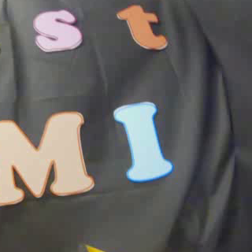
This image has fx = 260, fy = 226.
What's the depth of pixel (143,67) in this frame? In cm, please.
101.4
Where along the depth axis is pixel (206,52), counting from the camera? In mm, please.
1062
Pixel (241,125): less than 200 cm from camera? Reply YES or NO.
YES
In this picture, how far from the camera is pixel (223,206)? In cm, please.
88.9
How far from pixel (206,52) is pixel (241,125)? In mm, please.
375
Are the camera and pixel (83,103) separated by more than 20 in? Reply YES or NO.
YES
